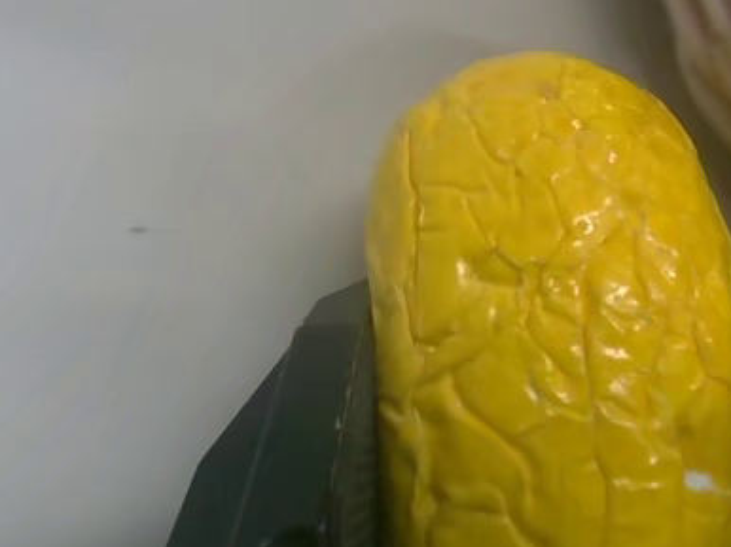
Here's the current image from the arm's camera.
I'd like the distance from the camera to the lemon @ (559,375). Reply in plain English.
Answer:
The lemon @ (559,375) lies at roughly 6.6 cm from the camera.
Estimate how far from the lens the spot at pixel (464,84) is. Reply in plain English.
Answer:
Looking through the camera, the spot at pixel (464,84) is about 8.3 cm away.
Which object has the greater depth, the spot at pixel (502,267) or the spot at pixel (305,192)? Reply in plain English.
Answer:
Out of the spot at pixel (502,267) and the spot at pixel (305,192), the one further from the camera is the spot at pixel (305,192).
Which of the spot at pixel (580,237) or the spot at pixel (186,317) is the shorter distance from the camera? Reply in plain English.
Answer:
Depth-wise, of the spot at pixel (580,237) and the spot at pixel (186,317), the nearer is the spot at pixel (580,237).
